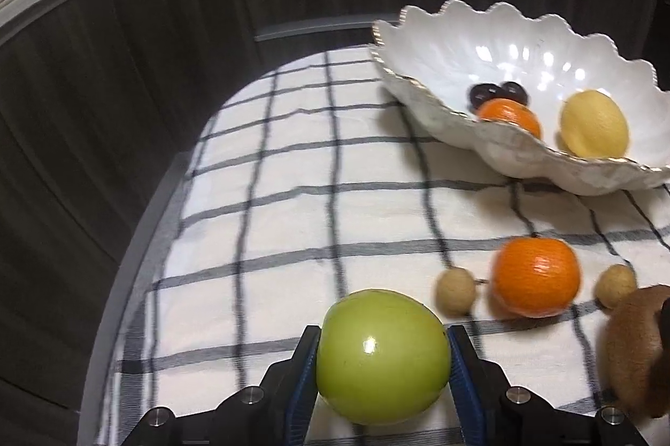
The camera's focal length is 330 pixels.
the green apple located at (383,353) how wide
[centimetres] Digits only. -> 4.1
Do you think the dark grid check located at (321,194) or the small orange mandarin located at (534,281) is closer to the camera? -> small orange mandarin
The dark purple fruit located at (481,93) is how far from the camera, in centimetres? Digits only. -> 23.4
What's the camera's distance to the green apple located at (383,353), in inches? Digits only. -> 3.5
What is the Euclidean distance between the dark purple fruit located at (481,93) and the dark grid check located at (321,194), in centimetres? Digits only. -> 15.1
